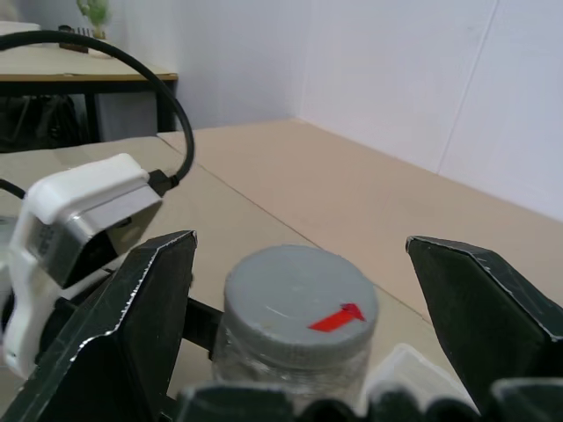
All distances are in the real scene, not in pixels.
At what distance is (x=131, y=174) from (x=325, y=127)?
849 mm

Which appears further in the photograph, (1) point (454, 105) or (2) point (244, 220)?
(1) point (454, 105)

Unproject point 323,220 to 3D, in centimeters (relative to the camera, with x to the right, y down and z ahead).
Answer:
(6.7, 1.7, 48.1)

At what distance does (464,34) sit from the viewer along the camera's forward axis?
0.638 metres

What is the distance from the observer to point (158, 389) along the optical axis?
0.232ft

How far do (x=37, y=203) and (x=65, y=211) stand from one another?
0.011 m

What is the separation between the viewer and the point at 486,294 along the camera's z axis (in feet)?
0.228

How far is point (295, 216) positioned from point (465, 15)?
0.511 metres

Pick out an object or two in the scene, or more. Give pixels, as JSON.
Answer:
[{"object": "lid", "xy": [299, 303]}]

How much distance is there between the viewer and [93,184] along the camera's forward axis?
0.382 feet

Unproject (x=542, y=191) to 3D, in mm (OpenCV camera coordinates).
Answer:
(469, -29, 599)

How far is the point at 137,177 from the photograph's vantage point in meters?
0.127

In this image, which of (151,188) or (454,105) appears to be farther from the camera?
(454,105)

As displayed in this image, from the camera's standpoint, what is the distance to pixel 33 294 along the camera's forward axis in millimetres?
132

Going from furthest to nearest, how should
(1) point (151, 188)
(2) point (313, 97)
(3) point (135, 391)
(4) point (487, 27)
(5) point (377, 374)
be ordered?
(2) point (313, 97)
(4) point (487, 27)
(5) point (377, 374)
(1) point (151, 188)
(3) point (135, 391)

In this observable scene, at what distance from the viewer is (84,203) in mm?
113

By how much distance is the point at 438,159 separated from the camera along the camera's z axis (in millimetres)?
719
